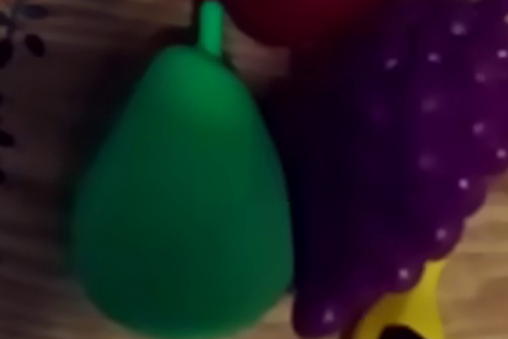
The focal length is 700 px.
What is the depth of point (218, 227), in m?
0.175
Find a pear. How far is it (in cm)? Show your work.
Pixel: (180, 223)
Edge pixels: (132, 95), (223, 335)
Span in the image = sqrt((223 - 132)^2 + (335 - 95)^2) = 257 px
Physical span ≈ 6.8 cm
Distance = focal length * physical span / span in the image = 700 * 6.8 / 257 = 18.5 cm
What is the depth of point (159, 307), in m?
0.182
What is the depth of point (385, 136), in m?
0.178
